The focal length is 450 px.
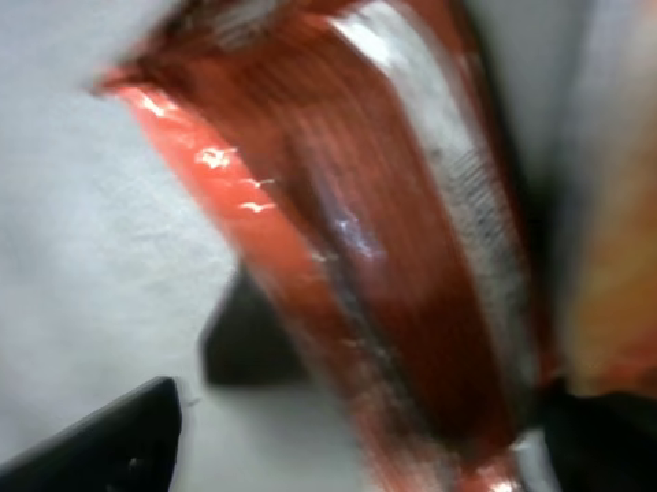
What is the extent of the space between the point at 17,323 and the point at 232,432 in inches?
2.13

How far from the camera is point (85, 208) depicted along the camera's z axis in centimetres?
9.0

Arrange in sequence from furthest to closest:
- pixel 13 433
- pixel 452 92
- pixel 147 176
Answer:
pixel 13 433 → pixel 147 176 → pixel 452 92

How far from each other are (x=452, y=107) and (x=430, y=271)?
0.083 feet

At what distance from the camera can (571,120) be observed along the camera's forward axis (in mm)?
68

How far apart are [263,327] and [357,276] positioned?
3.4 centimetres

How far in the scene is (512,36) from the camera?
6.6 cm

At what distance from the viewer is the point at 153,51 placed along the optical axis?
0.073 meters

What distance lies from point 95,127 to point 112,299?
36mm

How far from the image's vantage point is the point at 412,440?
0.258ft

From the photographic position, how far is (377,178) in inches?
2.59

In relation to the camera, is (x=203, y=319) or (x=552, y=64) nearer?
(x=552, y=64)

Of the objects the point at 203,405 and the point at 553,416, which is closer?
the point at 553,416

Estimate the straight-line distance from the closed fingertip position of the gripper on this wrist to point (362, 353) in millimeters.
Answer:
28

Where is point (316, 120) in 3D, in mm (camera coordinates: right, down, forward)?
(-2, -18, 64)

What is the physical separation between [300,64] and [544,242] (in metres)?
0.051

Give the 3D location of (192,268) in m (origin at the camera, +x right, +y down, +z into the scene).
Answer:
(-0.027, 0.005, 0.091)

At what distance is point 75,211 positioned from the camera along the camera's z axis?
91 millimetres

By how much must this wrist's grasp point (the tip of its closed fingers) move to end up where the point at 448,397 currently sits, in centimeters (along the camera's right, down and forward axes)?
(1.5, -0.7, -1.9)

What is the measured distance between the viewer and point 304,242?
0.067m

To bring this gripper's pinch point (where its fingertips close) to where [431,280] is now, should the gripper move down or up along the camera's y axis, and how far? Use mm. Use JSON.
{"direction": "up", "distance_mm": 28}

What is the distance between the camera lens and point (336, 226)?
2.61 inches

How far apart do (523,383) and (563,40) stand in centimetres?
5.8

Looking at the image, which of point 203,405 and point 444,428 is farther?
point 203,405

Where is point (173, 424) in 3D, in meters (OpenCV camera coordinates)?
(-0.031, 0.036, 0.092)

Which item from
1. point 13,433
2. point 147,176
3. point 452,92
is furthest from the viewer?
point 13,433

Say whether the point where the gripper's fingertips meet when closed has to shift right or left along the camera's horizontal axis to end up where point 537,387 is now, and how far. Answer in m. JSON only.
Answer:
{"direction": "right", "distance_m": 0.034}
